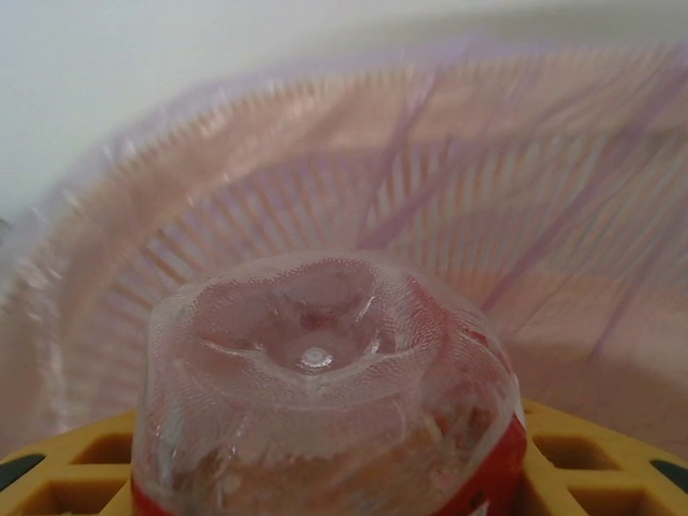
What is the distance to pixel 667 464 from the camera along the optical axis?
0.061 m

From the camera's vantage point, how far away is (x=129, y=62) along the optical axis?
31.1 centimetres

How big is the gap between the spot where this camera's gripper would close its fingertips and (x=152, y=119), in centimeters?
35.0

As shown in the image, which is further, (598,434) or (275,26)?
(275,26)

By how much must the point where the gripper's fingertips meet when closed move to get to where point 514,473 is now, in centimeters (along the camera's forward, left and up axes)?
(-3.3, -2.4, 0.2)

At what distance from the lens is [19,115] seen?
374 millimetres

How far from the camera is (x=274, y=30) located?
0.277 meters

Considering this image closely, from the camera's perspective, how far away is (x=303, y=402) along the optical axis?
6.3 cm

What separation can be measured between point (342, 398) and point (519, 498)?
2.9cm

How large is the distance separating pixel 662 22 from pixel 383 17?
16.4 cm

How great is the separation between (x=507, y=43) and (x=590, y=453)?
0.889ft

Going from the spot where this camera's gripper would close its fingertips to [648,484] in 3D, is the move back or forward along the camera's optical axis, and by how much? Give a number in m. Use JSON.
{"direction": "back", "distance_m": 0.037}

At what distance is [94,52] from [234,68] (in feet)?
0.336

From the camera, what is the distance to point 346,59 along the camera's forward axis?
29.6 centimetres

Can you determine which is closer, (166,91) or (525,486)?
(525,486)

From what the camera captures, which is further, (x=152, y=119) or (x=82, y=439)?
(x=152, y=119)

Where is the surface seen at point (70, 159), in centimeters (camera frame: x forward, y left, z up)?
(42.8, 27.6, 9.8)

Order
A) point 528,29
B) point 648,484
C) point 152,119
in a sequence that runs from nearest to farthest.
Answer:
point 648,484
point 528,29
point 152,119

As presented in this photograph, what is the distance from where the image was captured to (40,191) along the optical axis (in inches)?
19.37

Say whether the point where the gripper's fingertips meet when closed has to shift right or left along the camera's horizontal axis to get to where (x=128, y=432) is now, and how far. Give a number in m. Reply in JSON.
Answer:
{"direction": "left", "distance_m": 0.037}

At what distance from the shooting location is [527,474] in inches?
2.35

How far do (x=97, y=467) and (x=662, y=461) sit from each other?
0.271ft

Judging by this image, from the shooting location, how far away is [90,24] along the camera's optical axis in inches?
11.18

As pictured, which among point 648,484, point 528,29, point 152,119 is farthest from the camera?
point 152,119

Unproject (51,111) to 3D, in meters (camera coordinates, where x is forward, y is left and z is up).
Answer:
(0.366, 0.253, 0.126)

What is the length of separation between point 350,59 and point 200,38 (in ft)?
0.341

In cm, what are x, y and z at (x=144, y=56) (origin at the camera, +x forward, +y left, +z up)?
(30.5, 14.3, 14.4)
